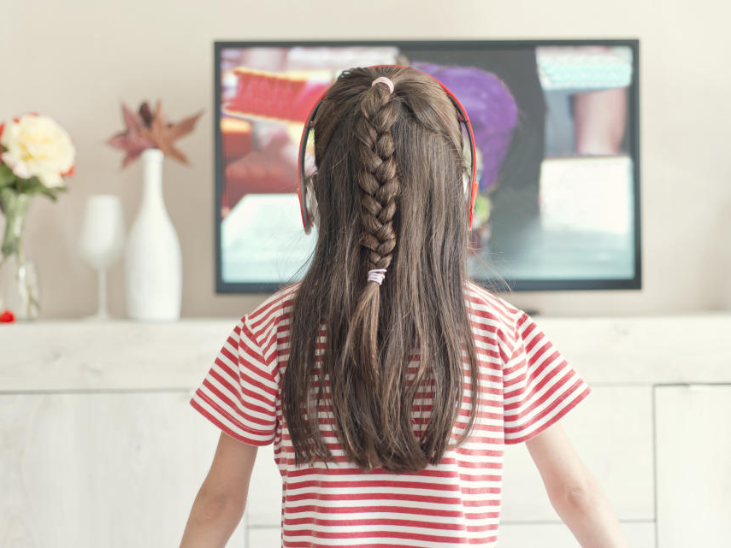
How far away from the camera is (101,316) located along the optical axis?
1.86m

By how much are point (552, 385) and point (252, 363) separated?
0.34m

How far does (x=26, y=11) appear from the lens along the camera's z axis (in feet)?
6.61

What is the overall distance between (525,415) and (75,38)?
5.76ft

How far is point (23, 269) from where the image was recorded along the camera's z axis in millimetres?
1830

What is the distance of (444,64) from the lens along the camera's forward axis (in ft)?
6.05

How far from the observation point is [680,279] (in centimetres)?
205

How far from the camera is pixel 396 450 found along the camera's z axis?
75cm

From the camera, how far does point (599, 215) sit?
6.13 feet

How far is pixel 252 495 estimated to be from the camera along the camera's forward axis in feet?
5.20

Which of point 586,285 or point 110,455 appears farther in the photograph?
point 586,285

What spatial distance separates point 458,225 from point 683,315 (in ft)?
3.87

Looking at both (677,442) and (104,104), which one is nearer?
(677,442)

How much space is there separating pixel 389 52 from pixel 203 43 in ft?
1.80

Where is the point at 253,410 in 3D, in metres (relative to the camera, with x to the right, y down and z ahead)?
(-0.12, 0.15, 0.80)

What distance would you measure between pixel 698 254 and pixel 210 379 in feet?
5.44

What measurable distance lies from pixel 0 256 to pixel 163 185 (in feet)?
1.48

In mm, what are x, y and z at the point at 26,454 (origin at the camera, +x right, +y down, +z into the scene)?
(-742, 395, 1592)

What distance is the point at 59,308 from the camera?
2.01 m

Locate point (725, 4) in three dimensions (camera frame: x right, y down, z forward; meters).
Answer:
(1.02, -0.76, 2.05)

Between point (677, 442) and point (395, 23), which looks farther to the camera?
point (395, 23)
